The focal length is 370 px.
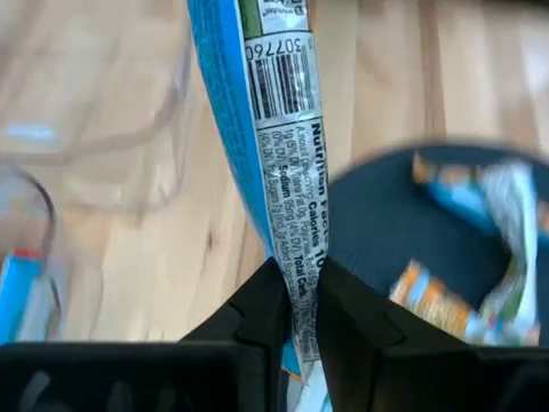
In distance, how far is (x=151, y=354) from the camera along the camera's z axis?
1.35 inches

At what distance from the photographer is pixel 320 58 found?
14.32 inches

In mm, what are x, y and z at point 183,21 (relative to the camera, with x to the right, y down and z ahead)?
(-91, -184, 367)

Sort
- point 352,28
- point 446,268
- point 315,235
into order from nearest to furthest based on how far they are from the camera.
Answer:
1. point 315,235
2. point 446,268
3. point 352,28

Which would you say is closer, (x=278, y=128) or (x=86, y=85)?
(x=278, y=128)

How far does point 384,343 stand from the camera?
0.196 ft

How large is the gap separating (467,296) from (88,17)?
41.9cm

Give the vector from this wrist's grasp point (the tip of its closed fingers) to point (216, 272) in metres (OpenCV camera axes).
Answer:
(-0.050, 0.028, 0.157)

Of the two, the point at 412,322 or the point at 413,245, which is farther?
the point at 413,245

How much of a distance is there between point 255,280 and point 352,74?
12.55 inches

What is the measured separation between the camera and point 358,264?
0.909ft

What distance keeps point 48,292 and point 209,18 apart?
0.748 ft

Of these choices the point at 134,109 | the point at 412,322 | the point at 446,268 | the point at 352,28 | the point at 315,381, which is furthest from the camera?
the point at 352,28

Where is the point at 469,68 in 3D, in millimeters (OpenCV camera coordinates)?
(198, -140, 378)

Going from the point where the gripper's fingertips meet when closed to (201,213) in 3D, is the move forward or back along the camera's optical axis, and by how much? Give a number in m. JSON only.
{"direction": "forward", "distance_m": 0.175}

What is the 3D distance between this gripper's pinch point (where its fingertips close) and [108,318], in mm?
191

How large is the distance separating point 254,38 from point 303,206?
0.040 metres

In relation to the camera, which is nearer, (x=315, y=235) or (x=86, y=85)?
(x=315, y=235)

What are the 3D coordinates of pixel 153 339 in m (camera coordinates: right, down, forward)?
(-0.081, 0.089, 0.244)

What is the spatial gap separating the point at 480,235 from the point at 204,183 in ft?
0.739

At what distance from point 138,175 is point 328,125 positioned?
6.61 inches

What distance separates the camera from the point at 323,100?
0.343 metres

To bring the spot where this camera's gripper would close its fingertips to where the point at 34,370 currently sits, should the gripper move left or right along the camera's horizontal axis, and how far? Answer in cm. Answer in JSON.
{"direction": "left", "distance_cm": 3.0}

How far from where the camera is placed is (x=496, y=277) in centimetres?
28.4

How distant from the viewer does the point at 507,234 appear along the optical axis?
276 mm

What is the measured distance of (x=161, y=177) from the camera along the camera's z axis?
0.961ft

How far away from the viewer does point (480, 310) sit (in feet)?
0.888
